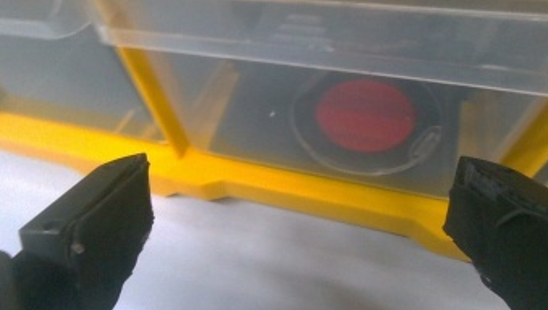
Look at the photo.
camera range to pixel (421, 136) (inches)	4
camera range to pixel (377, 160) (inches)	5
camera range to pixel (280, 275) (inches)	6
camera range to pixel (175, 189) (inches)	6
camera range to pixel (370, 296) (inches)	5
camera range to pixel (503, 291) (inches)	3
